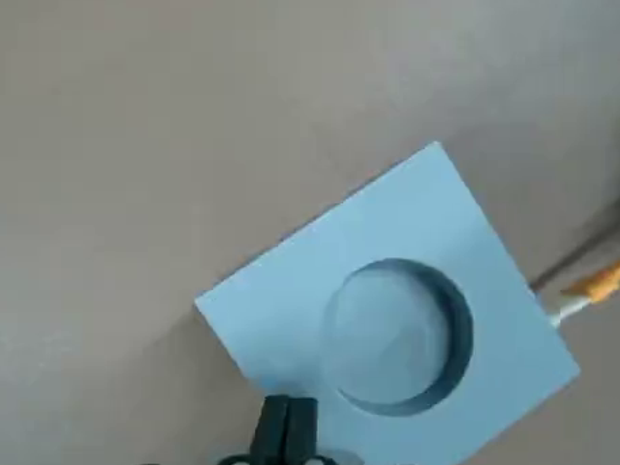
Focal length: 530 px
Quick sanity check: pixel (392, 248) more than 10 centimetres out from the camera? Yes
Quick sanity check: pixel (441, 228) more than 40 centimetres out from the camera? No
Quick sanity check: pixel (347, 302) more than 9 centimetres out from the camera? Yes
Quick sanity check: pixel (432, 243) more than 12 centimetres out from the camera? Yes
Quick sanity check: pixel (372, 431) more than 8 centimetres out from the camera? Yes
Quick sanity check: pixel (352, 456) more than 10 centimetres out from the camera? Yes
